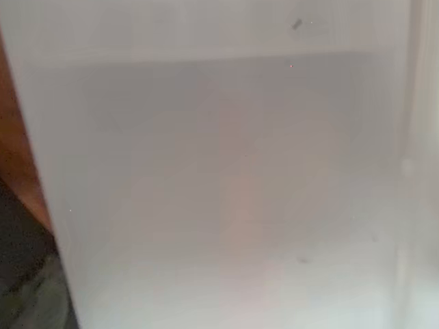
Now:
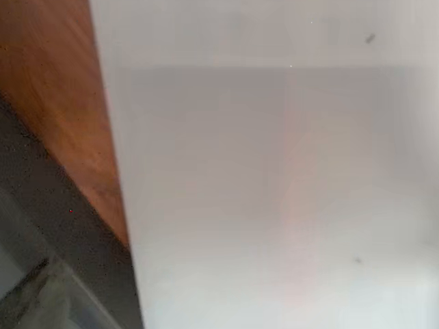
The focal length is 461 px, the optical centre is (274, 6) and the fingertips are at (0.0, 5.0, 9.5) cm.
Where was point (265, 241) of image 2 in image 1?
[212, 243]
